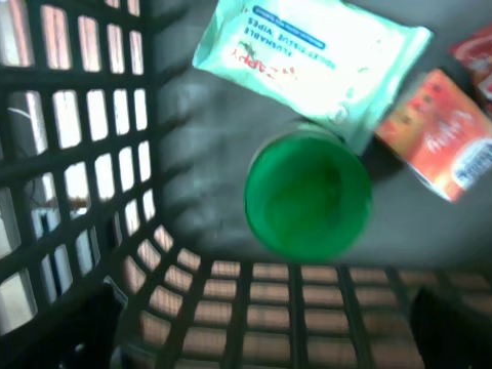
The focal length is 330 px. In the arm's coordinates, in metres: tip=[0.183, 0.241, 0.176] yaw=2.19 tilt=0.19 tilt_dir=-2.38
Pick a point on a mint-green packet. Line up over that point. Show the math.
Mint-green packet: at (315, 52)
Where the gripper would land: (264, 211)
Error right in the image: about 0.030 m
Error up in the image: about 0.083 m
Image right, in the arm's axes = (cos(yaw), sin(yaw)) = (cos(2.19), sin(2.19)) = (-0.580, 0.814)
Image up, in the arm's axes = (-sin(yaw), cos(yaw)) = (-0.814, -0.580)
Move = error right * image right + error up * image up = 0.030 * (-0.580, 0.814) + 0.083 * (-0.814, -0.580) = (-0.085, -0.024) m
Target = tip + move = (0.183, 0.241) + (-0.085, -0.024) = (0.098, 0.217) m
Distance to move = sqrt((-0.085)^2 + (-0.024)^2) = 0.088 m
Lined up to begin with (within 0.02 m)? 0.088 >= 0.02, so no
